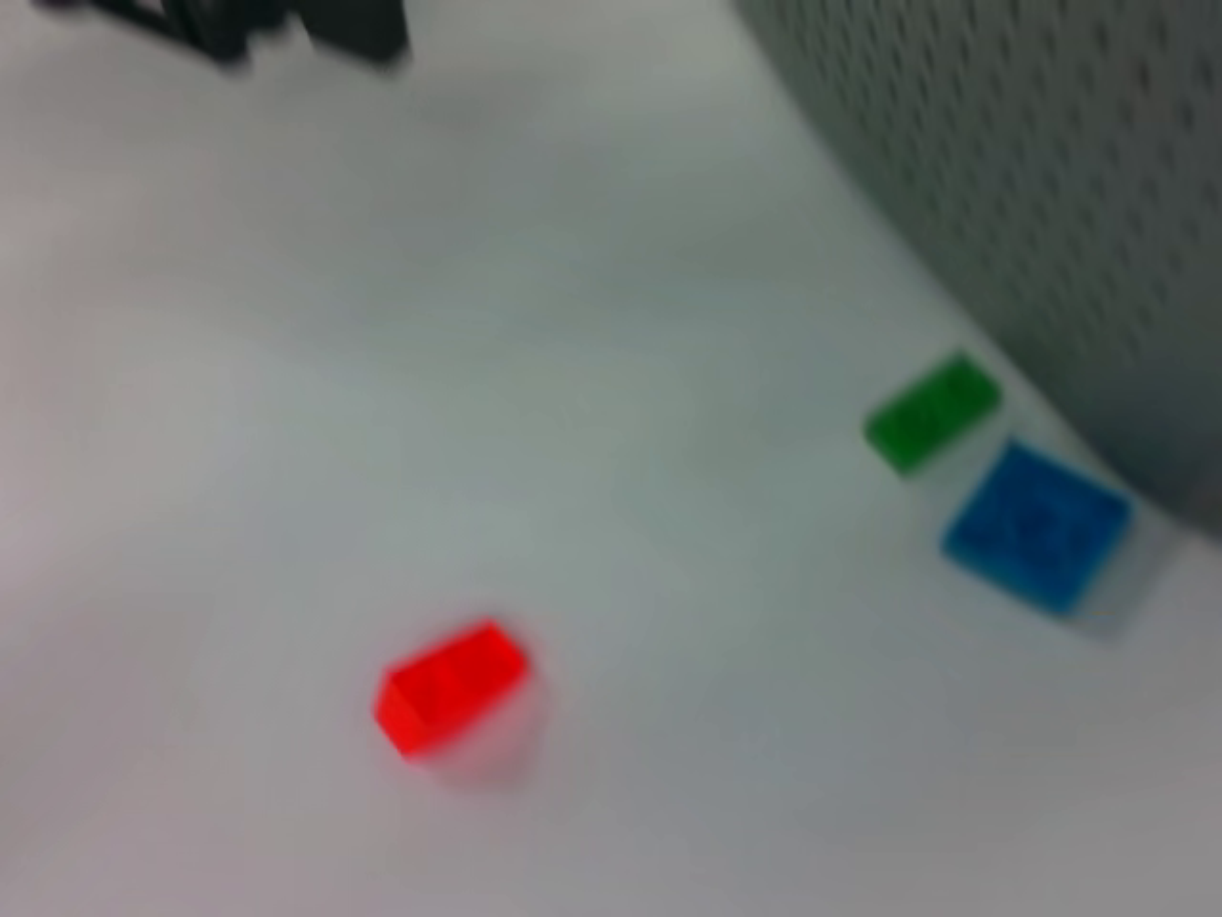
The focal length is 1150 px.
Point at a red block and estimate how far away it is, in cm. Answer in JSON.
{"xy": [443, 688], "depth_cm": 26.7}
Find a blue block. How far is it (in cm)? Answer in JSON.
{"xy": [1041, 526], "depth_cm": 27.3}
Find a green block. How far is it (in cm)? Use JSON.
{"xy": [957, 396], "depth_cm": 28.9}
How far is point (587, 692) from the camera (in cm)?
27.8
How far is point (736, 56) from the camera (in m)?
0.351
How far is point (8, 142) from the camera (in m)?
0.380
